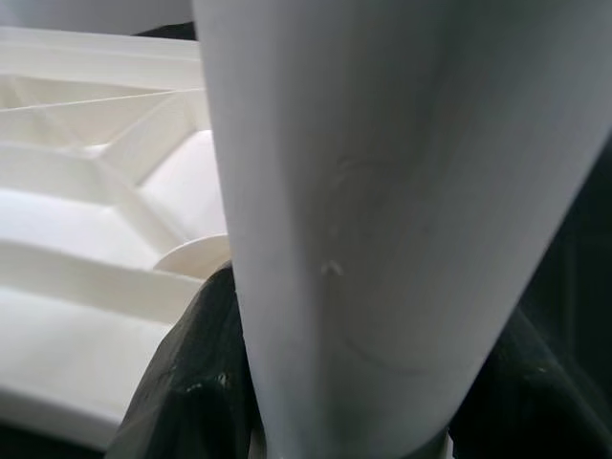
Question: i need the depth for point (64, 206)
1) 231 mm
2) 109 mm
Answer: 1

Question: Estimate the real-world distance between point (316, 441) and point (333, 39).
1) 56 mm
2) 26 mm
Answer: 1

Question: Depth of point (475, 71) from the viewer?
1) 43 mm
2) 88 mm
3) 180 mm
4) 369 mm
Answer: 1

Question: what's the real distance point (64, 206) to point (475, 71)
1) 249 mm
2) 380 mm
Answer: 1

Question: Quick one: depth of point (140, 395)?
1) 58 mm
2) 84 mm
Answer: 1

Question: Looking at this photo, is point (257, 390) farther from the camera than point (333, 39)?
1) No
2) Yes
Answer: 2

Question: Camera distance of point (316, 441)?
1) 120 mm
2) 59 mm
3) 29 mm
4) 14 mm
Answer: 2

Question: Taking depth into account, what's the distance between point (257, 390) and point (426, 442)?
1) 16 mm
2) 77 mm
3) 27 mm
4) 46 mm
Answer: 3

